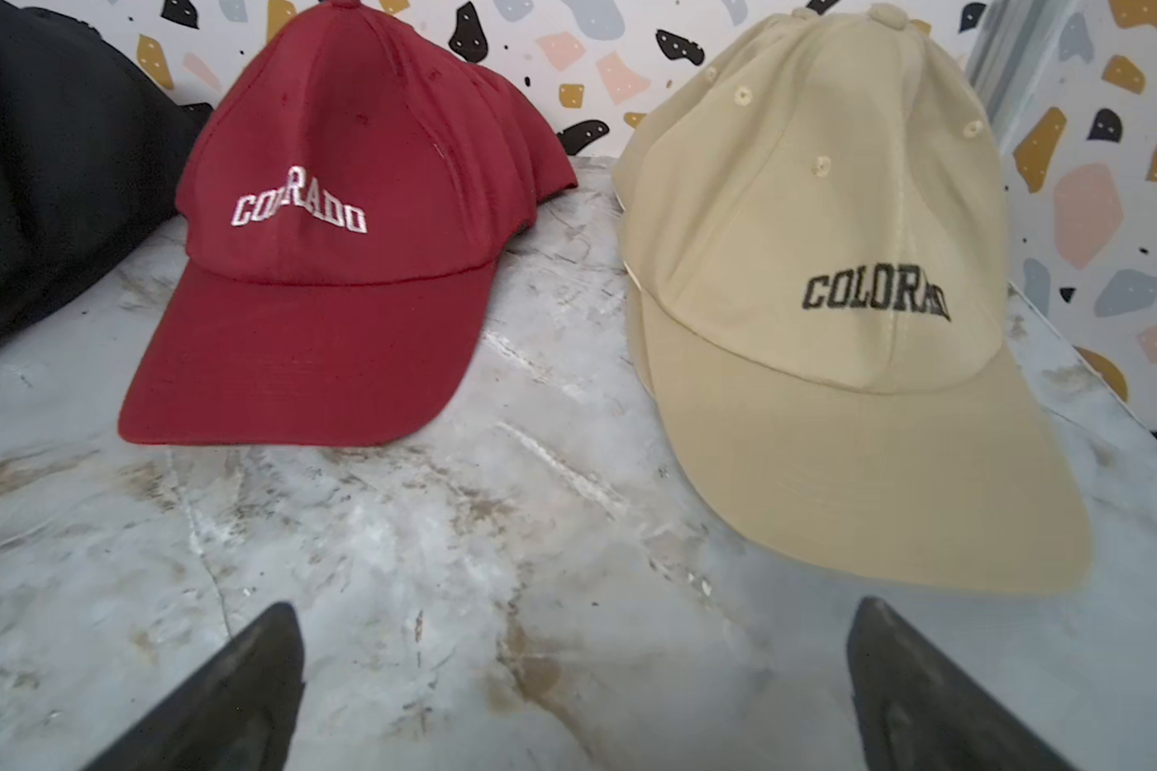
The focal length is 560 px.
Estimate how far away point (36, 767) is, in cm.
15.4
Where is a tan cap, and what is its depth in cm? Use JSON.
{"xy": [812, 180], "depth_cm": 25.0}
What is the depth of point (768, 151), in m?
0.256
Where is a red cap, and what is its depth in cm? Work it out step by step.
Pixel: (371, 166)
Edges: (222, 443), (449, 54)
Apparent size = √((449 − 222)² + (443 − 54)²) = 450 px
True size ≈ 22.3 cm
Distance from the camera = focal length × true size / apparent size = 560 × 22.3 / 450 = 27.8 cm
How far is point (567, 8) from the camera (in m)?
0.424
